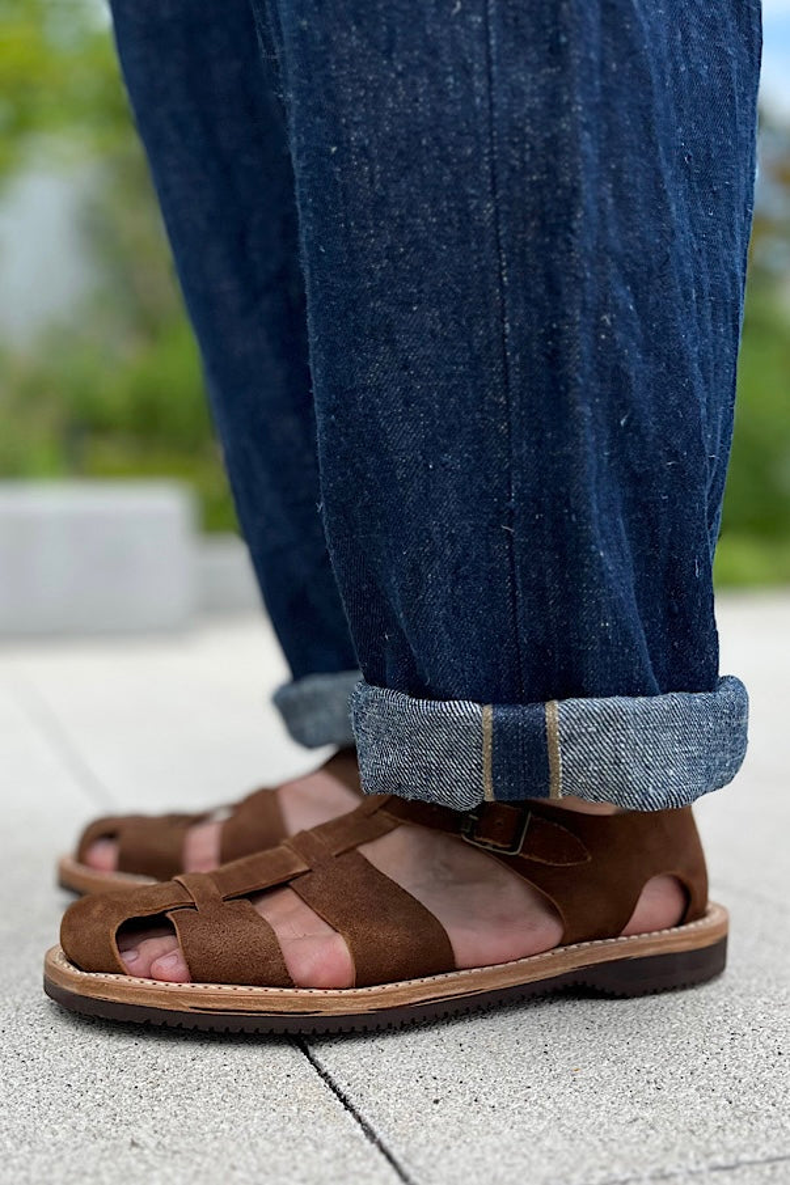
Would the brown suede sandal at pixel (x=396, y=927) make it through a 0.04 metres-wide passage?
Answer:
Nope.
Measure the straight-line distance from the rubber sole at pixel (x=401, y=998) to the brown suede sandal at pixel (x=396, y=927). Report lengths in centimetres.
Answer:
About 3.0 centimetres.
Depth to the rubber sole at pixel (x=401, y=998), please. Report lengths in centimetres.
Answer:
About 81.1 centimetres.
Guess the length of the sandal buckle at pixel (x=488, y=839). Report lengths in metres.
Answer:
About 0.029 metres.
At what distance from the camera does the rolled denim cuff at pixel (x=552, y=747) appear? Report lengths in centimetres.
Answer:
About 76.6 centimetres.
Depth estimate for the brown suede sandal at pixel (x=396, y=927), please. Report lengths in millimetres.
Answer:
About 815 millimetres.
